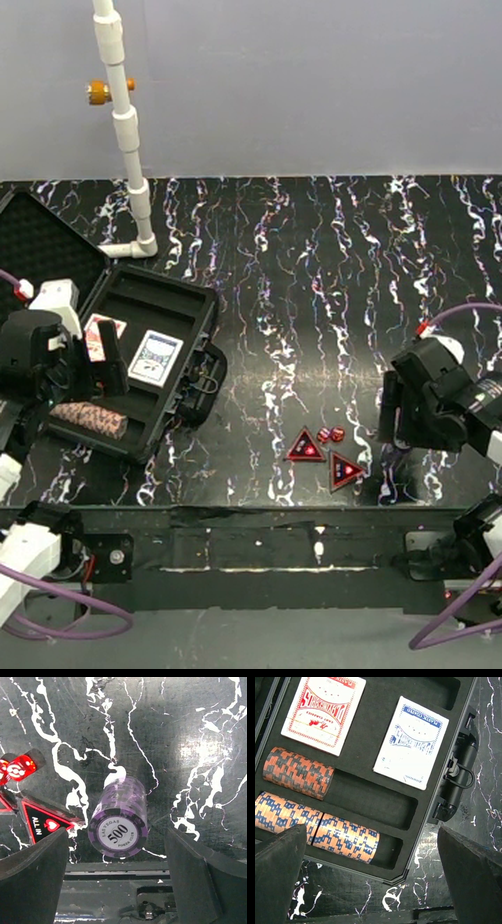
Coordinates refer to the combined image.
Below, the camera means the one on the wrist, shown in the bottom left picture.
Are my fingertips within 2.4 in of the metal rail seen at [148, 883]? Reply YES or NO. NO
